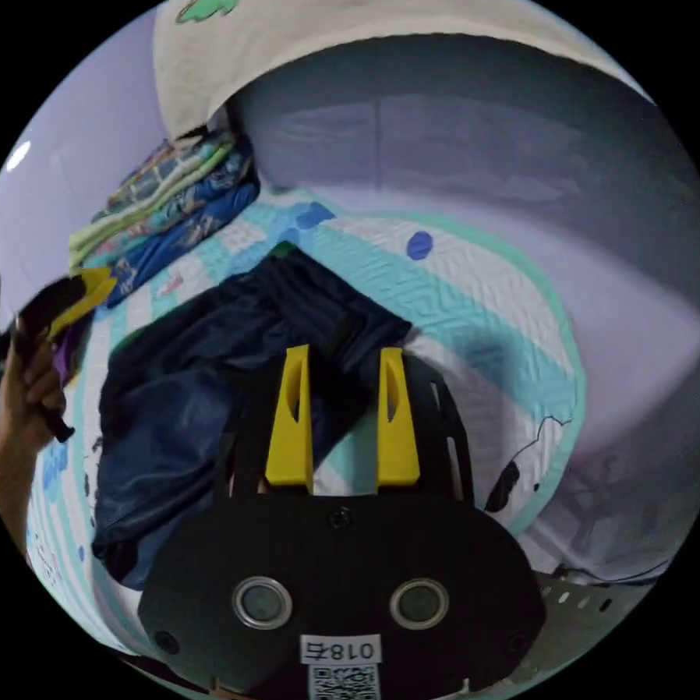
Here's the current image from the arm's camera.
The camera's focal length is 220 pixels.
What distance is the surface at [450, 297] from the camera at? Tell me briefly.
From where the picture was taken, the surface at [450, 297] is about 177 millimetres away.
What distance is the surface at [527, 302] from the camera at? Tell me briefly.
From where the picture was taken, the surface at [527, 302] is about 155 millimetres away.
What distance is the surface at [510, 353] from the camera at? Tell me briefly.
From where the picture was taken, the surface at [510, 353] is about 146 millimetres away.
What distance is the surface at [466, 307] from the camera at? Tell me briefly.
From where the picture was taken, the surface at [466, 307] is about 169 millimetres away.
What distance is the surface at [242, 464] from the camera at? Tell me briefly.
From where the picture was taken, the surface at [242, 464] is about 61 millimetres away.
